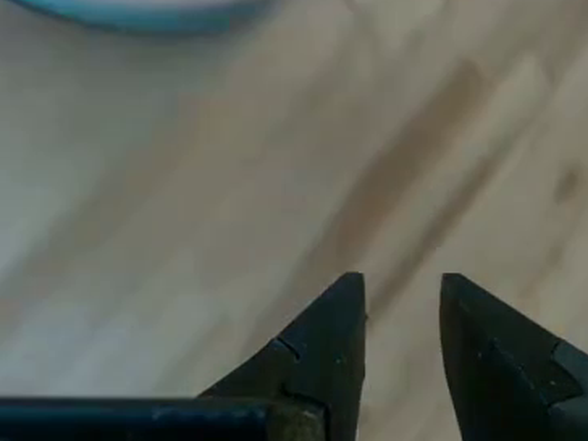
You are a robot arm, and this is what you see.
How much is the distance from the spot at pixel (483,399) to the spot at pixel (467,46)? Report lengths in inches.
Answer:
15.8 inches.
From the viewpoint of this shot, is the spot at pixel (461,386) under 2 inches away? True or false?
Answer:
False.
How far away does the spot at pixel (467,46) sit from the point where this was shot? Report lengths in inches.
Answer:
16.5 inches.
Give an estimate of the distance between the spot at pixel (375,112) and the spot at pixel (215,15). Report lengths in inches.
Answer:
5.3 inches.
